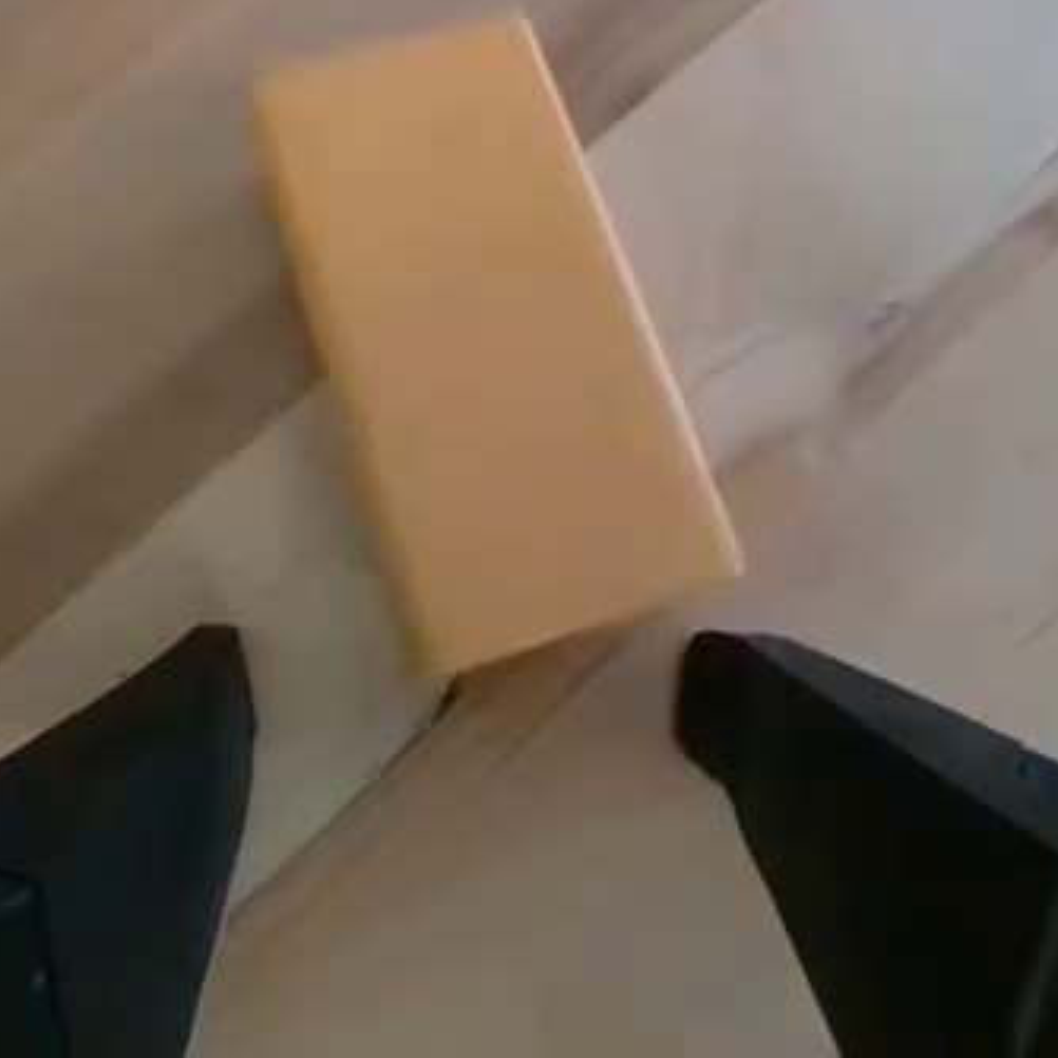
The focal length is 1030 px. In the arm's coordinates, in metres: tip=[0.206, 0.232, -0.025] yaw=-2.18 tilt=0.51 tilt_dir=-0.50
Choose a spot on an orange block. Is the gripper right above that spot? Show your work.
Orange block: at (495, 378)
Where the gripper would land: (498, 666)
Error right in the image ≈ -0.001 m
Error up in the image ≈ 0.022 m
Image right, in the arm's axes = (cos(yaw), sin(yaw)) = (cos(-2.18), sin(-2.18)) = (-0.572, -0.820)
Image up, in the arm's axes = (-sin(yaw), cos(yaw)) = (0.820, -0.572)
Move = error right · image right + error up · image up = -0.001 · (-0.572, -0.820) + 0.022 · (0.820, -0.572) = (0.019, -0.012) m
Goal = tip + move = (0.206, 0.232) + (0.019, -0.012) = (0.225, 0.220) m
Length of the move = √(0.019² + (-0.012)²) = 0.022 m
Lined up (within 0.02 m)? 0.022 ≥ 0.02, so no
